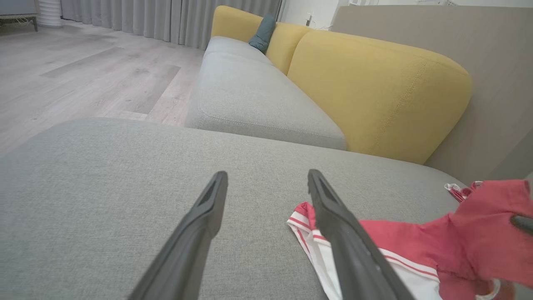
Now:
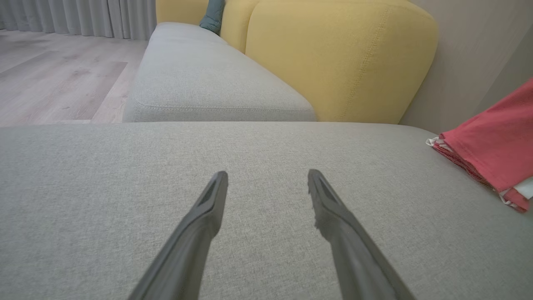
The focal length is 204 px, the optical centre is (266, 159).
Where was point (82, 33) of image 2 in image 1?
[144, 34]
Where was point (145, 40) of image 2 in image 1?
[197, 48]
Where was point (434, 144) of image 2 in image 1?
[451, 189]
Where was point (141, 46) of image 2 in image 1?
[193, 53]
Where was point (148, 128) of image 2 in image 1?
[218, 138]
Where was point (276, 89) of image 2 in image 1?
[314, 116]
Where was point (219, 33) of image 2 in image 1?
[265, 52]
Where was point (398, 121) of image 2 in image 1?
[423, 162]
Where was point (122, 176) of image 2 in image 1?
[208, 172]
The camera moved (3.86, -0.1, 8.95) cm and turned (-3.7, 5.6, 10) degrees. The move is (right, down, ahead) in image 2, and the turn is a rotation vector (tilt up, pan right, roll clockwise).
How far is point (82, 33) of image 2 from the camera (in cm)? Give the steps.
Same point in image 1: (144, 34)
Lens distortion: too large to triangulate
Depth by eye ~ 259.0 cm
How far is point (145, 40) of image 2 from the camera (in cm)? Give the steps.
Same point in image 1: (197, 48)
Lens distortion: small
Without the rotation = (197, 48) rotated by (3.7, -5.6, -10) degrees = (150, 42)
Parallax in x = 150 - 145 = 5 px, too small to triangulate
Depth by eye ~ 292.2 cm
